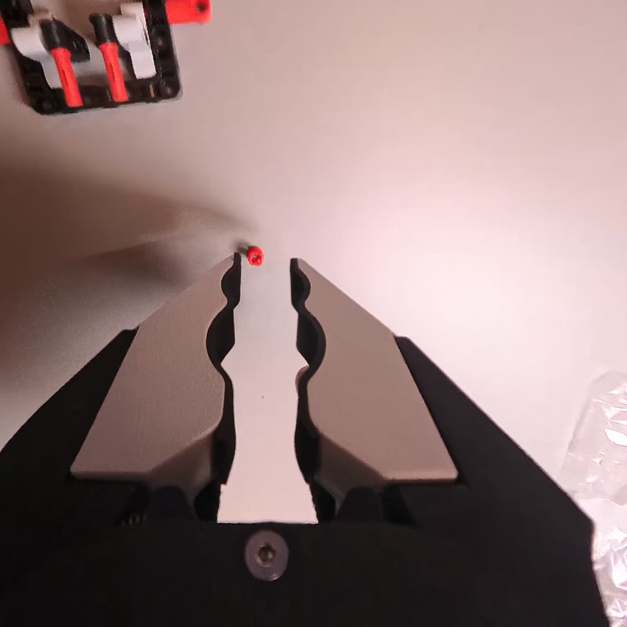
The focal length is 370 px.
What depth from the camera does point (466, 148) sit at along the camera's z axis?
0.17 meters

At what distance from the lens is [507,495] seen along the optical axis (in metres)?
0.07

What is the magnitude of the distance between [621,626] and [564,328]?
25.1 cm

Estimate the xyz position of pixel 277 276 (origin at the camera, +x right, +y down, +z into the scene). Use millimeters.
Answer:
(-19, -18, 180)

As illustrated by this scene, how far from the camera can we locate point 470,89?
163 millimetres

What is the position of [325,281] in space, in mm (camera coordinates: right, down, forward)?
(3, -10, 118)

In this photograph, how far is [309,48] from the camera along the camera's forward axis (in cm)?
14.3

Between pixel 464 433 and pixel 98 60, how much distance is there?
17.1 cm

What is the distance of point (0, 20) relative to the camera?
11.2 cm

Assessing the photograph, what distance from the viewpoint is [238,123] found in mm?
149

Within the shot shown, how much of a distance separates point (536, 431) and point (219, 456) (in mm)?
247

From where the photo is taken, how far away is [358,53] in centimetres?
14.8

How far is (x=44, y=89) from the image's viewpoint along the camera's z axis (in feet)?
0.41

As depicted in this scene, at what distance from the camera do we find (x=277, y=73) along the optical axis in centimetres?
14.4

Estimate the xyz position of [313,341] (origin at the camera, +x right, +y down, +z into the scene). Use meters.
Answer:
(-0.001, 0.008, 0.102)

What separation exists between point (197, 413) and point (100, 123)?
0.13m

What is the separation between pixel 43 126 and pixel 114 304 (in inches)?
3.16
